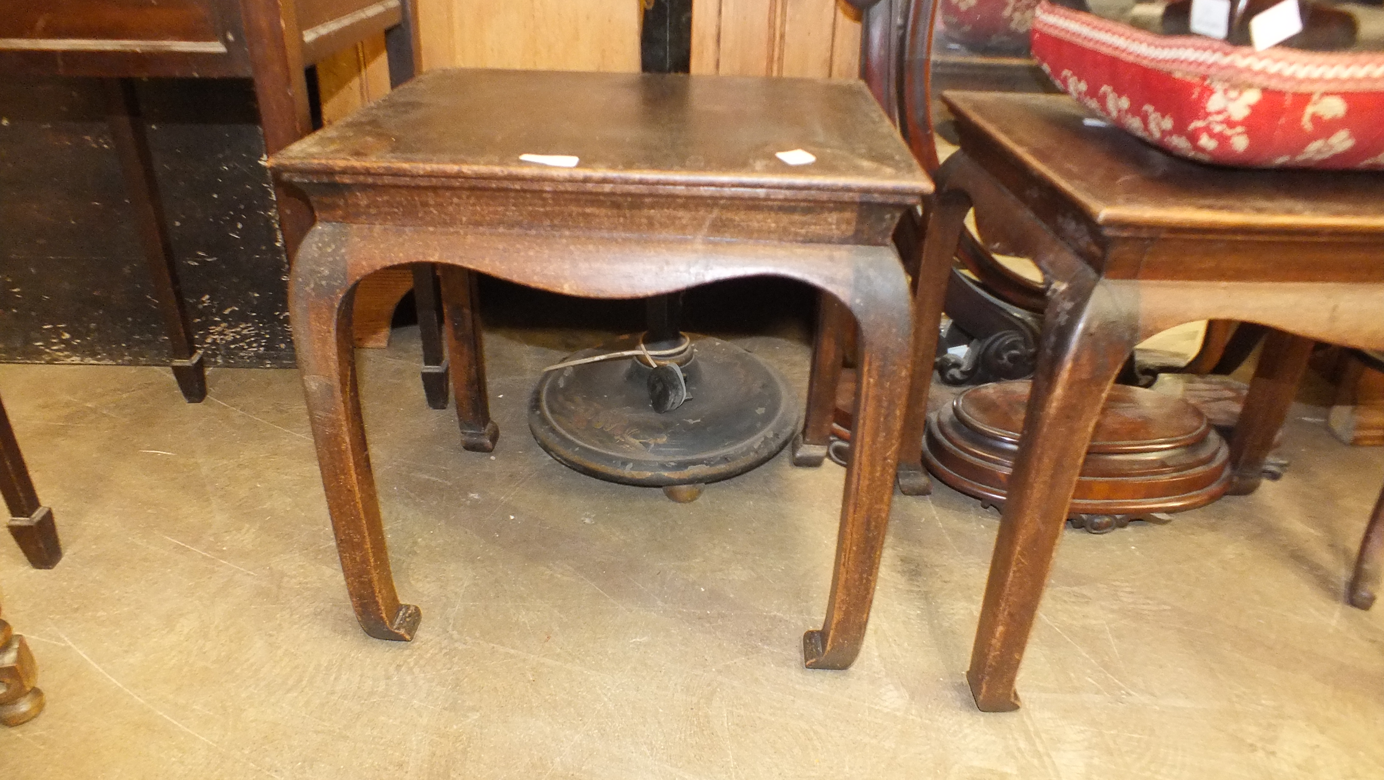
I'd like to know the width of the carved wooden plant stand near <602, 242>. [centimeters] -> 40.9 centimeters.
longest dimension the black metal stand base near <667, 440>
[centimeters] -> 27.0 centimeters.
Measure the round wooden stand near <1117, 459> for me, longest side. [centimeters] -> 28.8 centimeters.
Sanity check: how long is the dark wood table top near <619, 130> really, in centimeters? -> 43.6 centimeters.
